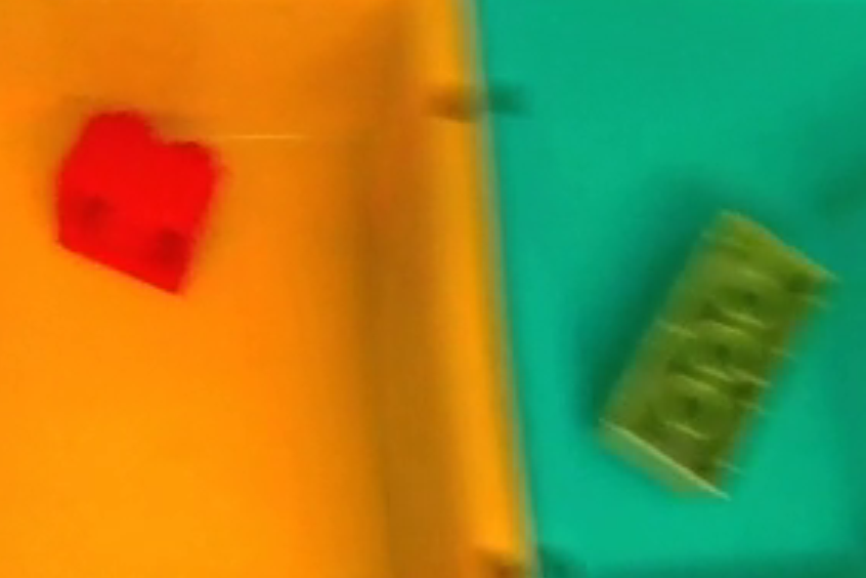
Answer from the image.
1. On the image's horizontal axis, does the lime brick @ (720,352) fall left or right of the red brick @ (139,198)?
Right.
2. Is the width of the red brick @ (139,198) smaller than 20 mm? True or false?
False.
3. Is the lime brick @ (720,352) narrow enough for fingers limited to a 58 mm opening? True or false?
True.
